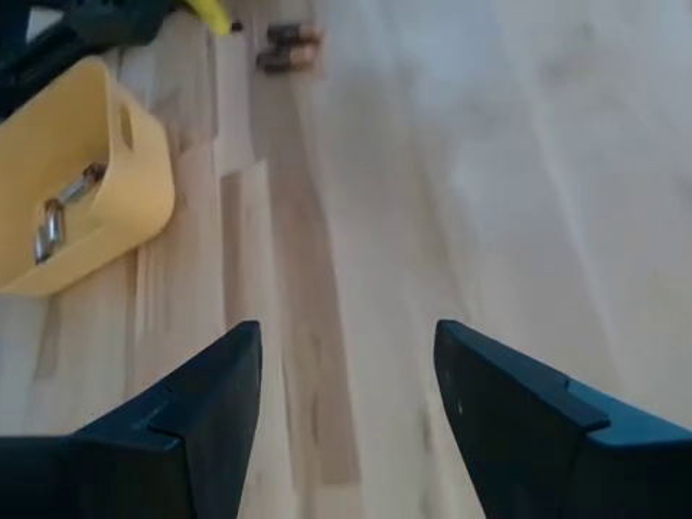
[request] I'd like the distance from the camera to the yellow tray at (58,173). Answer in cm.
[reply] Approx. 46.0 centimetres.
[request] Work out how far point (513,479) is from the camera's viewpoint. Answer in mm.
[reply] Approx. 76 millimetres.
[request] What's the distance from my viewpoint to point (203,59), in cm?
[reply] Approx. 42.0 centimetres.
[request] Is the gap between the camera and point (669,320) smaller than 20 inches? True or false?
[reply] True.
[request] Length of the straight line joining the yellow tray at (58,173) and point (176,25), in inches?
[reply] Approx. 7.6 inches.
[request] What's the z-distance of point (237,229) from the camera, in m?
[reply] Approx. 0.344 metres.
